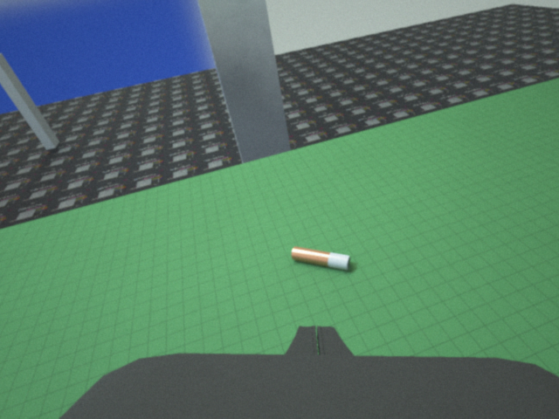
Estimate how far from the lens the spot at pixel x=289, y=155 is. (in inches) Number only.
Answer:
15.2
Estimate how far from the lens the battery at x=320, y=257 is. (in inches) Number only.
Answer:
9.4
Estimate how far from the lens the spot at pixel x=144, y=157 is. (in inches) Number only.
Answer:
93.0
